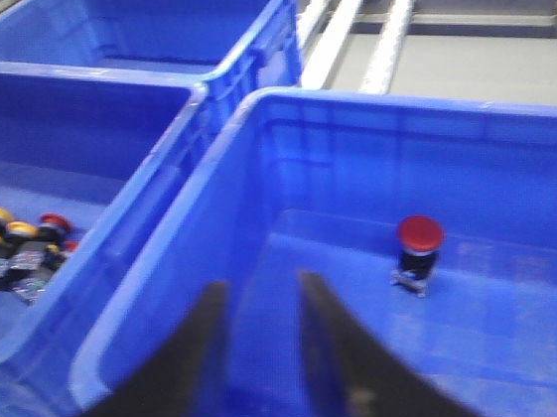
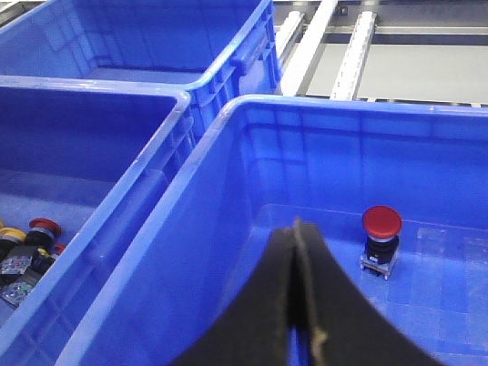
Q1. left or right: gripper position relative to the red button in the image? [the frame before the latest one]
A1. left

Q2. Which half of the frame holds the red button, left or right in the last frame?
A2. right

